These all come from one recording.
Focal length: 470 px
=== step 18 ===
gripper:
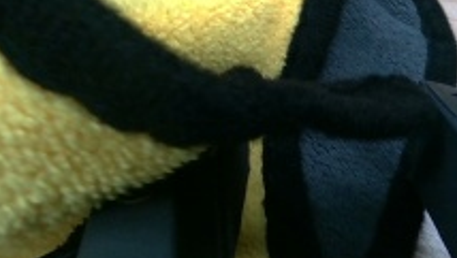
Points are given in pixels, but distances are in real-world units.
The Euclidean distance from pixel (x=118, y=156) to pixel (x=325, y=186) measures 4.8 cm.
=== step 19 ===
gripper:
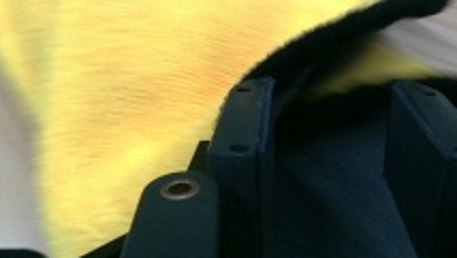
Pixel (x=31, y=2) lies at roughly 17.0 cm from the camera.
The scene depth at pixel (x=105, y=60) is 13.9 cm.
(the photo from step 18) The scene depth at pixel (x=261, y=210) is 10.0 cm.
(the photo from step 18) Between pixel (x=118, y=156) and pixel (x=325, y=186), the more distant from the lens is pixel (x=325, y=186).
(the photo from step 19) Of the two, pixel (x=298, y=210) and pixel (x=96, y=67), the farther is pixel (x=96, y=67).
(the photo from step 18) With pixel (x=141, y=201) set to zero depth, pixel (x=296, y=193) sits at 3.0 cm.
